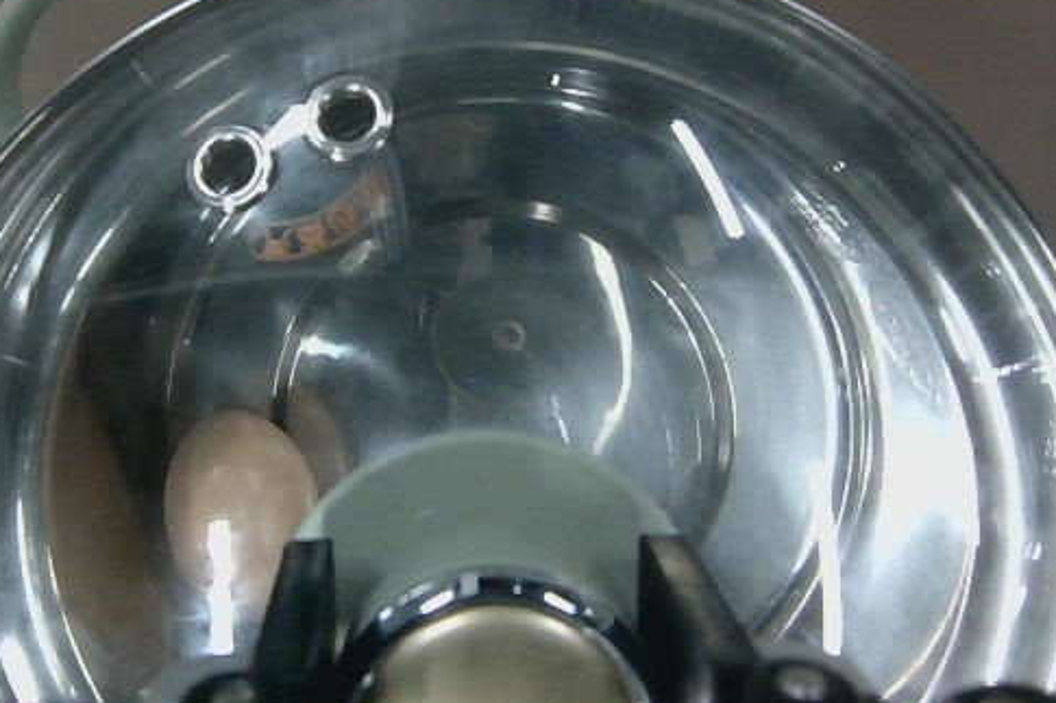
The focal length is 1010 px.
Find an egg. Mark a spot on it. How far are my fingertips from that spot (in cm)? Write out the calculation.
Where the fingertips would meet: at (486, 599), depth ≈ 16.0 cm
Egg: at (238, 490), depth ≈ 26.7 cm
Ahead = object depth - fingertip depth = 26.7 - 16.0 = 10.7 cm
Right of the fingertips ≈ -5.8 cm
Down from the fingertips ≈ 1.1 cm
Straight-line distance = √(ahead² + right² + down²) = √(10.7² + (-5.8)² + 1.1²) = 12.2 cm
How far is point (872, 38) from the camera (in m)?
0.31
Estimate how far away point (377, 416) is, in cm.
28.0
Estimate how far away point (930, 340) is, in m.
0.21
